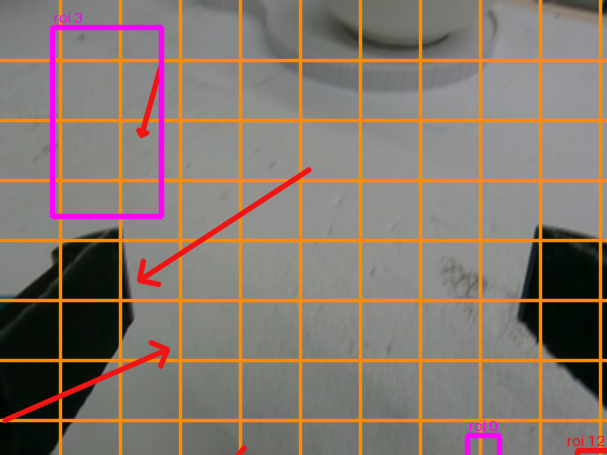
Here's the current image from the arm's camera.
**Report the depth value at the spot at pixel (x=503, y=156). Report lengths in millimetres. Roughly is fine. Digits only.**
222

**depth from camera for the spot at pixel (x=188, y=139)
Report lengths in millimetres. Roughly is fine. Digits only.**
229

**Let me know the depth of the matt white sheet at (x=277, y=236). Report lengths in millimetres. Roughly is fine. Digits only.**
184

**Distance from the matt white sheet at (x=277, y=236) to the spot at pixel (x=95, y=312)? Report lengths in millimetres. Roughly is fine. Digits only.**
113

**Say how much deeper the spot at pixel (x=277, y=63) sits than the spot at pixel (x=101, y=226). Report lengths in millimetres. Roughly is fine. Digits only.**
100

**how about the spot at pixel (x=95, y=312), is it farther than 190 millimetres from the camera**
no

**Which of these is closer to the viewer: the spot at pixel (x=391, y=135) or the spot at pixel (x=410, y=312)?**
spot at pixel (x=410, y=312)

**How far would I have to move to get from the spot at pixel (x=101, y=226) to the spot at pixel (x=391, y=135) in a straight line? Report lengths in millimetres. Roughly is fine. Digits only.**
159

